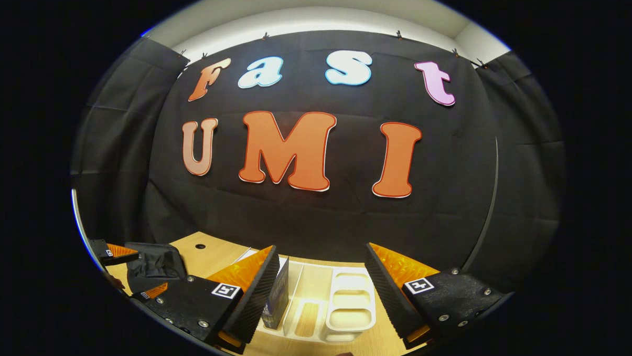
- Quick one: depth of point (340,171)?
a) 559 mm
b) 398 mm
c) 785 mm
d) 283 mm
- a)
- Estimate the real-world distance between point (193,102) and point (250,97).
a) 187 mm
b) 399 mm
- b)
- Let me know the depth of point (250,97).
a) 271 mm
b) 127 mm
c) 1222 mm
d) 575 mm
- d)
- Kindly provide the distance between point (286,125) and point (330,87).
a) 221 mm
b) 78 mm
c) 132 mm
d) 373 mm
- a)
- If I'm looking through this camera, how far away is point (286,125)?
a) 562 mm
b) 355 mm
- a)
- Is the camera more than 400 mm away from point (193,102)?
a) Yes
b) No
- a)
